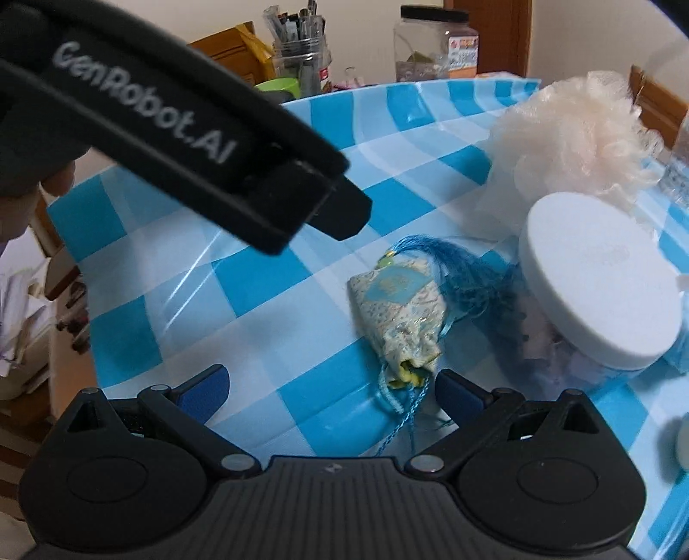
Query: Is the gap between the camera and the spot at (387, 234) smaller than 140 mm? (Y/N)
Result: N.
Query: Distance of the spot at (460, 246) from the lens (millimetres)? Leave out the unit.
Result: 213
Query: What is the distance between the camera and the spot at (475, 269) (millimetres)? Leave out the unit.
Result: 196
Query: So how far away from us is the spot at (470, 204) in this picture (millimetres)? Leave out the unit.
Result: 240
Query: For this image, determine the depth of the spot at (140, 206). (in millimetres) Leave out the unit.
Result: 202
